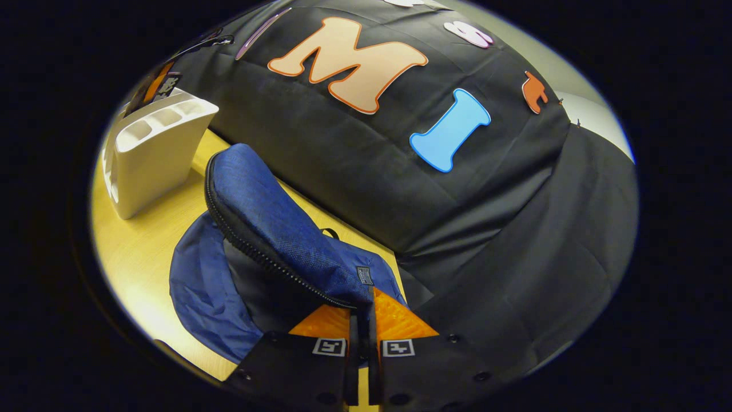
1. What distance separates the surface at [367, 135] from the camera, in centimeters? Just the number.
42.8
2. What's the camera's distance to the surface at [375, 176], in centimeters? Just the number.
48.4
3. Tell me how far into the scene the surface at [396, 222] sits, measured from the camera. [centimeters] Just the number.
56.0
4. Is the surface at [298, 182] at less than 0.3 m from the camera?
no
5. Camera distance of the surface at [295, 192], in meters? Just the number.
0.519
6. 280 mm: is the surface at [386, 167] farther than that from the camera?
yes
